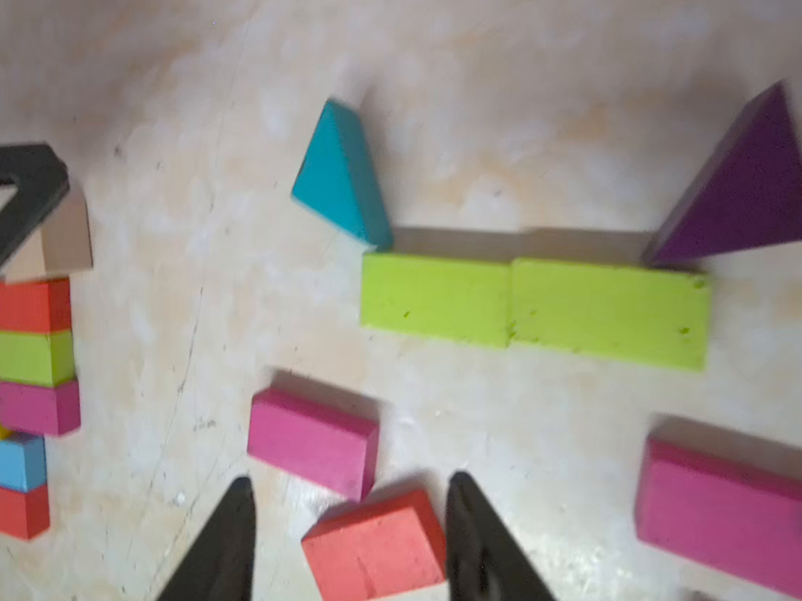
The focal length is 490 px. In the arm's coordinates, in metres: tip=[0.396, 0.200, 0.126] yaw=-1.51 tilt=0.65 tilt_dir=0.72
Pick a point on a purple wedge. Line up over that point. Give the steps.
Purple wedge: pixel (747, 193)
Where the gripper would land: (461, 379)
Error right in the image ≈ 0.085 m
Error up in the image ≈ 0.064 m
Image right, in the arm's axes = (cos(yaw), sin(yaw)) = (cos(-1.51), sin(-1.51)) = (0.061, -0.998)
Image up, in the arm's axes = (-sin(yaw), cos(yaw)) = (0.998, 0.061)
Move = error right × image right + error up × image up = 0.085 × (0.061, -0.998) + 0.064 × (0.998, 0.061) = (0.069, -0.081) m
Target = tip + move = (0.396, 0.200) + (0.069, -0.081) = (0.465, 0.119) m
Length of the move = √(0.069² + (-0.081)²) = 0.106 m
Already lined up (within 0.02 m)? 0.106 ≥ 0.02, so no
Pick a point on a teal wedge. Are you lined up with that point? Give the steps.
Teal wedge: pixel (341, 176)
Where the gripper would land: (461, 379)
Error right in the image ≈ -0.039 m
Error up in the image ≈ 0.076 m
Image right, in the arm's axes = (cos(yaw), sin(yaw)) = (cos(-1.51), sin(-1.51)) = (0.061, -0.998)
Image up, in the arm's axes = (-sin(yaw), cos(yaw)) = (0.998, 0.061)
Move = error right × image right + error up × image up = -0.039 × (0.061, -0.998) + 0.076 × (0.998, 0.061) = (0.073, 0.044) m
Target = tip + move = (0.396, 0.200) + (0.073, 0.044) = (0.469, 0.244) m
Length of the move = √(0.073² + 0.044²) = 0.085 m
Lined up (within 0.02 m)? 0.085 ≥ 0.02, so no
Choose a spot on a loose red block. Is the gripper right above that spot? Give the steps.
Loose red block: pixel (375, 548)
Where the gripper would land: (461, 379)
Error right in the image ≈ -0.034 m
Error up in the image ≈ -0.067 m
Image right, in the arm's axes = (cos(yaw), sin(yaw)) = (cos(-1.51), sin(-1.51)) = (0.061, -0.998)
Image up, in the arm's axes = (-sin(yaw), cos(yaw)) = (0.998, 0.061)
Move = error right × image right + error up × image up = -0.034 × (0.061, -0.998) + (-0.067) × (0.998, 0.061) = (-0.069, 0.030) m
Target = tip + move = (0.396, 0.200) + (-0.069, 0.030) = (0.327, 0.230) m
Length of the move = √((-0.069)² + 0.030²) = 0.075 m
Lined up (within 0.02 m)? 0.075 ≥ 0.02, so no
